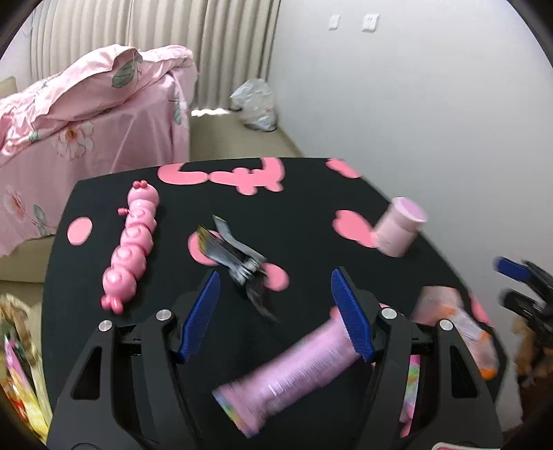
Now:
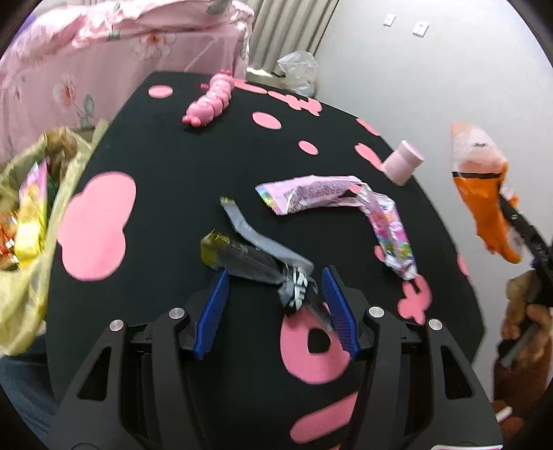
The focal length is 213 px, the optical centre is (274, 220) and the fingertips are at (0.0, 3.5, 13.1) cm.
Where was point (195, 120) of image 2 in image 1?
[115, 305]
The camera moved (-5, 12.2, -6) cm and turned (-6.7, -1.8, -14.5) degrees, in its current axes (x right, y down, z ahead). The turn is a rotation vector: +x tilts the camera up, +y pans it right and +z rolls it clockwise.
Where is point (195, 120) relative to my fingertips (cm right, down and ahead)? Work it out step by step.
Match in image 1: (115, 305)
Lens distortion: too large to triangulate
Depth ≈ 19.3 cm
Right of the camera ≈ -8.2 cm
Down from the camera ≈ -10.3 cm
From the fingertips = (right, down, depth) − fingertips = (-8.2, -10.3, 19.3) − (0.0, 3.5, 13.1) = (-8.2, -13.8, 6.2) cm
If I closed now, would that point be between the fingertips? no
